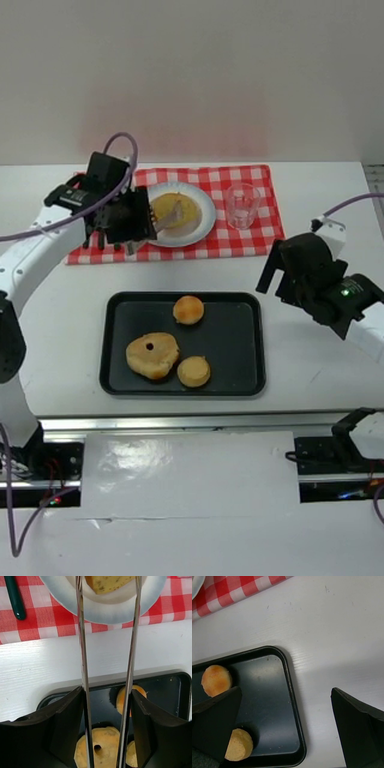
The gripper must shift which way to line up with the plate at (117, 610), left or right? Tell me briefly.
Right, no doubt.
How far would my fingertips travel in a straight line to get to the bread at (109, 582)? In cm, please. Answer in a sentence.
I estimate 15.5 cm.
